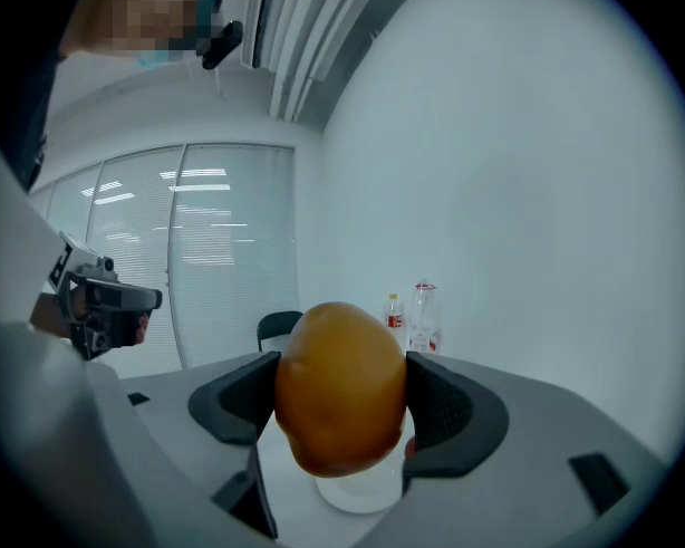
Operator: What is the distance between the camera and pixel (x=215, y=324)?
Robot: 1182 millimetres.
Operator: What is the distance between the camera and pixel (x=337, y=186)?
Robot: 1204 millimetres.
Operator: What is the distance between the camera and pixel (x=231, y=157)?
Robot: 1215 millimetres.
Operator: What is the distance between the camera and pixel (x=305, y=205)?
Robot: 1475 millimetres.
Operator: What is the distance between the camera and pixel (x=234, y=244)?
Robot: 1260 millimetres.
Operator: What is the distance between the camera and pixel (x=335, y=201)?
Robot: 1248 millimetres.
